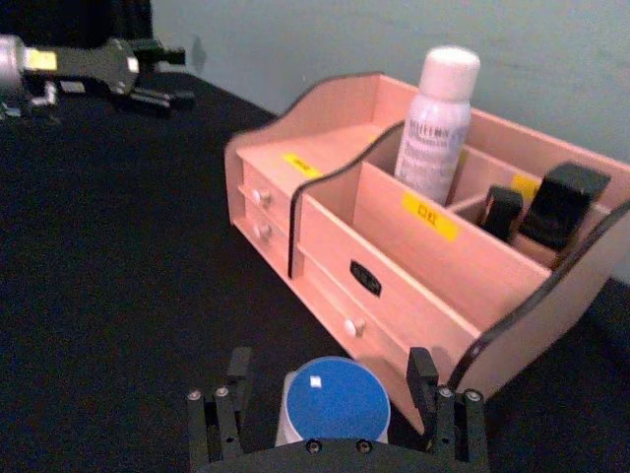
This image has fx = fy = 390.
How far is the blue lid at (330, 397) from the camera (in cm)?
20.1
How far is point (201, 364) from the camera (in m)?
0.276
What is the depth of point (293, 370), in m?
0.277
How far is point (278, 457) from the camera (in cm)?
10.0
